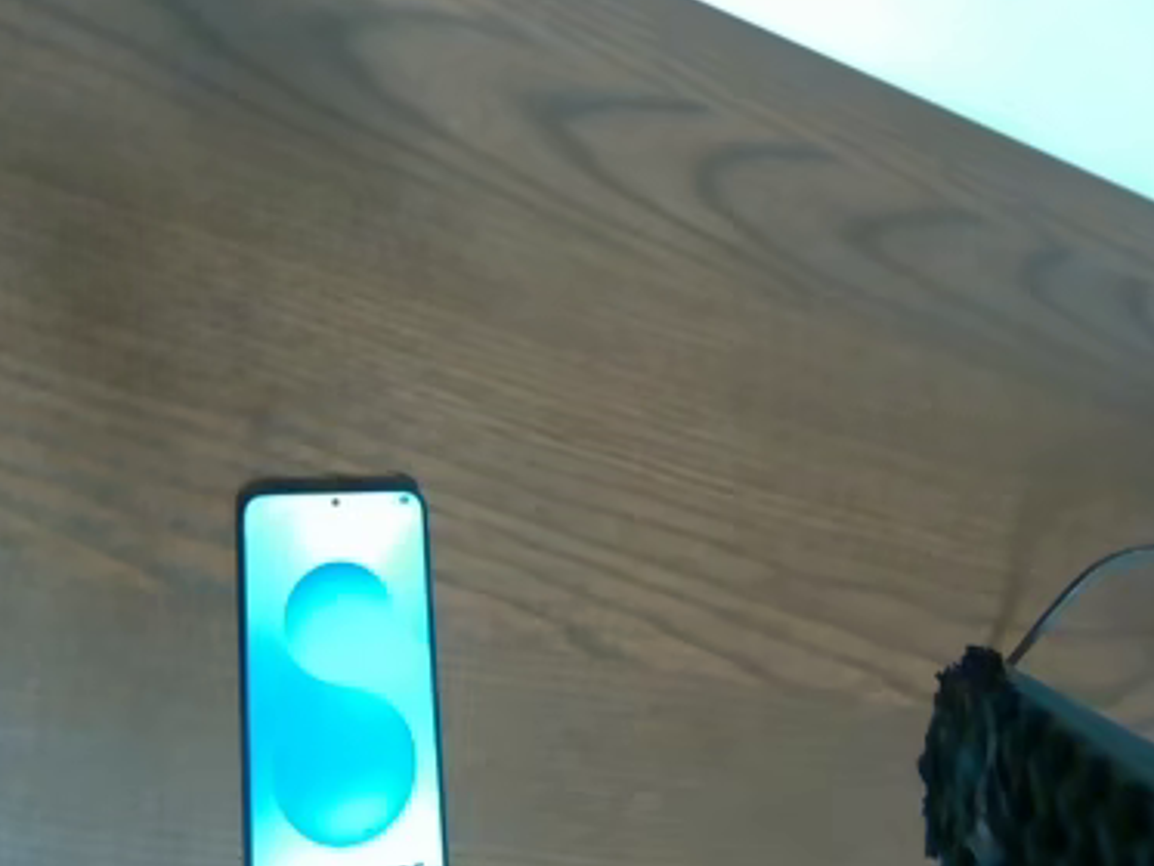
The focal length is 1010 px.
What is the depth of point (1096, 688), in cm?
54.1
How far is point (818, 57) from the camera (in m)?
0.569
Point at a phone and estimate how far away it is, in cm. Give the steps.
Position in the image: (335, 604)
Endpoints: (241, 699), (433, 694)
Span in the image = √((433 − 241)² + (699 − 694)²) = 192 px
Real span ≈ 7.3 cm
Depth = focal length × real span / span in the image = 1010 × 7.3 / 192 = 38.4 cm
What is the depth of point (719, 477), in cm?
47.5
